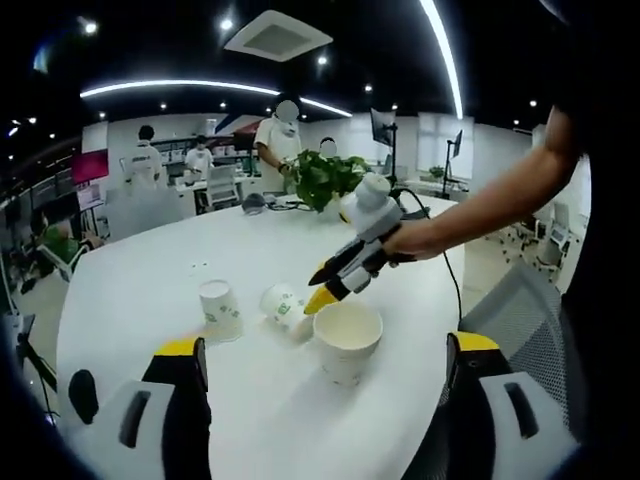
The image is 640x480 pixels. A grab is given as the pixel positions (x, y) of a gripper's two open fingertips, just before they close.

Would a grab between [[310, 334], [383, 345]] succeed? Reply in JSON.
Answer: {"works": true}

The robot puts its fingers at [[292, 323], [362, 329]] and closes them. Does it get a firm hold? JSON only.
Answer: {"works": false, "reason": "finger_hits_object"}

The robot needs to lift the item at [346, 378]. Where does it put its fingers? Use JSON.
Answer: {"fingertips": [[308, 339], [384, 346]]}

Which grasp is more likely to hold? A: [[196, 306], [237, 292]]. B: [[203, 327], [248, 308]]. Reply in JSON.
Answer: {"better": "A", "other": "slips"}

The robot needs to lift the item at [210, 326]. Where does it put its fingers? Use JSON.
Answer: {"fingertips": [[196, 310], [241, 298]]}

